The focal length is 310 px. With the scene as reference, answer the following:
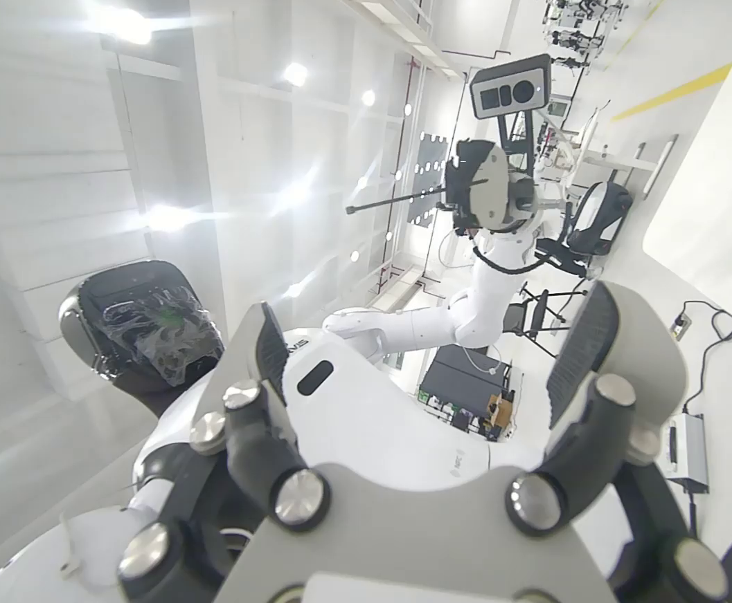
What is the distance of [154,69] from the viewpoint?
2985 millimetres

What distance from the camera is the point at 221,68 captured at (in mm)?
3353

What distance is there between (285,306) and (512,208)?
5704mm

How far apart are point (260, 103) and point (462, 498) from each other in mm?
4730

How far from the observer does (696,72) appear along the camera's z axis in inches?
72.90

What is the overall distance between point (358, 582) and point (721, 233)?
22.90 inches

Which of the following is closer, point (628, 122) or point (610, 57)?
point (628, 122)

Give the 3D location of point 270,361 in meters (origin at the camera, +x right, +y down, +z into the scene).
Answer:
(-0.031, 0.020, 0.113)

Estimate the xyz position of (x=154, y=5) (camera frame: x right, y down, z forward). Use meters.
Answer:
(-1.778, -2.576, 2.856)

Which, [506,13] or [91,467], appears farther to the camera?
[506,13]

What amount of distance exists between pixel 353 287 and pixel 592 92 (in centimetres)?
619.7

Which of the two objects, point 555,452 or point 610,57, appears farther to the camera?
point 610,57

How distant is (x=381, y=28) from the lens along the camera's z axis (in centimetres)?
524.9

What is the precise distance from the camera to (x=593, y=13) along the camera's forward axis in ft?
14.61

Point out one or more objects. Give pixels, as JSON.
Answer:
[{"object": "tie", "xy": [394, 200]}, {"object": "dark chair", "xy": [145, 340]}]

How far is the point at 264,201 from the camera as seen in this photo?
4482 mm

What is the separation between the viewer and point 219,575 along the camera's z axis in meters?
0.08

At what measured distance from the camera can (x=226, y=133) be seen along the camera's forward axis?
3567mm
